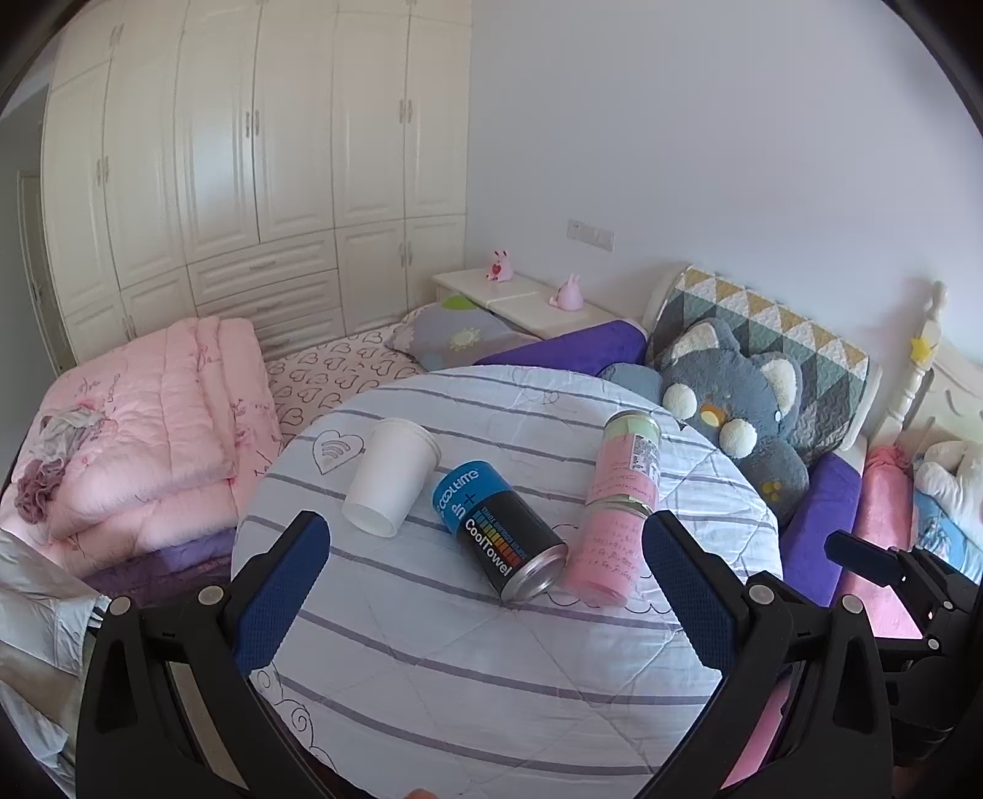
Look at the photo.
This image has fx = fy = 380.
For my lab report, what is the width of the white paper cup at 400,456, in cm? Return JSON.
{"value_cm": 5.8}
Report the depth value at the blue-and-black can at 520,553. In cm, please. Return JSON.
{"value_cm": 24.8}
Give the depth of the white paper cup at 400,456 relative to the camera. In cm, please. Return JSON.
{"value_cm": 32.3}
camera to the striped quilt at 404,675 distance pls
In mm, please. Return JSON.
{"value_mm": 211}
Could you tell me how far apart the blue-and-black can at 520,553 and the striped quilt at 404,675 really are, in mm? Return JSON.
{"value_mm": 124}
